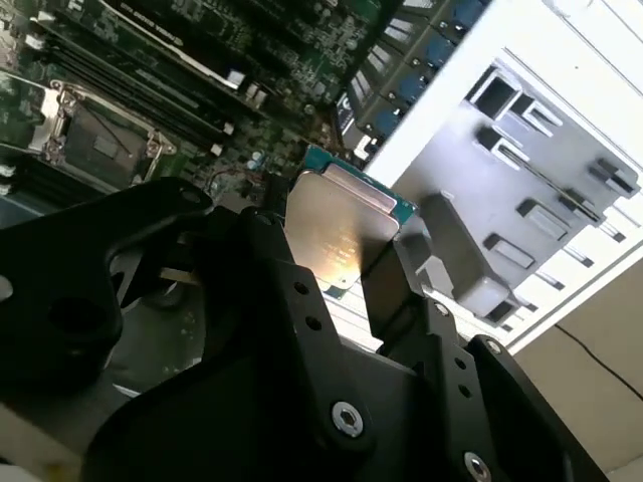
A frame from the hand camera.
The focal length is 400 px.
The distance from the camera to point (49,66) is 30.2 cm.
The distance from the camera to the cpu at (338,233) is 14.6 cm.
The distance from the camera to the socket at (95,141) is 33.2 cm.
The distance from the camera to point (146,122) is 32.6 cm.
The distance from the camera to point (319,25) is 29.0 cm.
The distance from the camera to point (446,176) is 37.4 cm.
